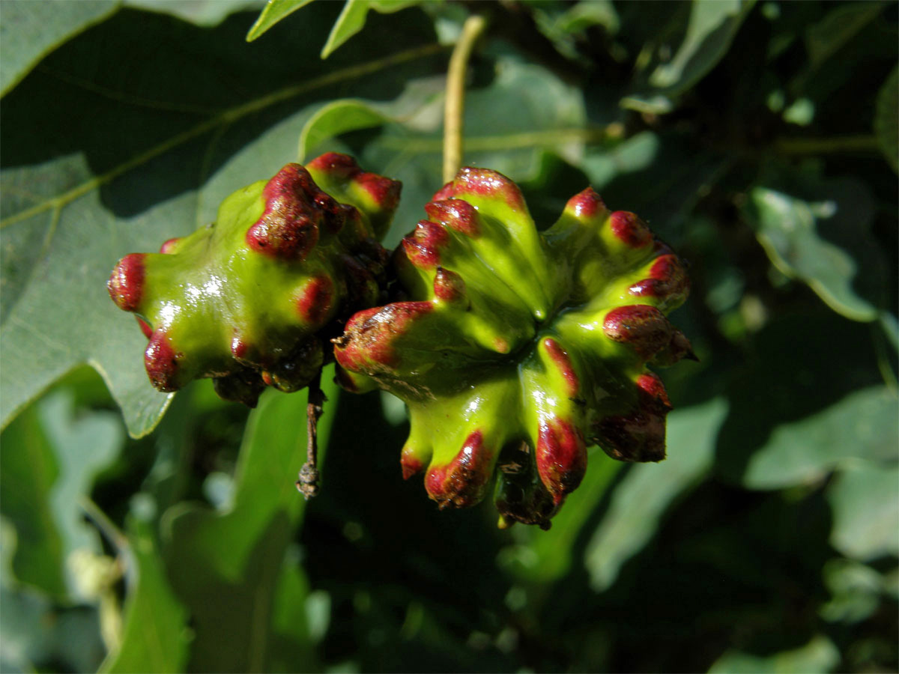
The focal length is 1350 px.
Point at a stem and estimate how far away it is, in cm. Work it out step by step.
Position in the image: (458, 96)
Endpoints: (445, 180), (468, 17)
Size in the image = √((468 − 445)² + (180 − 17)²) = 165 px
Physical size ≈ 1.3 cm
Depth = focal length × physical size ÷ size in the image = 1350 × 1.3 ÷ 165 = 10.6 cm
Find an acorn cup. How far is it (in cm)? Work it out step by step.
Position in the image: (521, 346)
Endpoints: (426, 489), (620, 211)
Size in the image = √((620 − 426)² + (489 − 211)²) = 339 px
Physical size ≈ 2.2 cm
Depth = focal length × physical size ÷ size in the image = 1350 × 2.2 ÷ 339 = 8.8 cm
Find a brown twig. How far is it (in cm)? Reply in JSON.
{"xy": [313, 439], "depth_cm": 9.0}
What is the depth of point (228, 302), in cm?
8.5
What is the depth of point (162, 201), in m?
0.108
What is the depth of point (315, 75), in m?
0.115
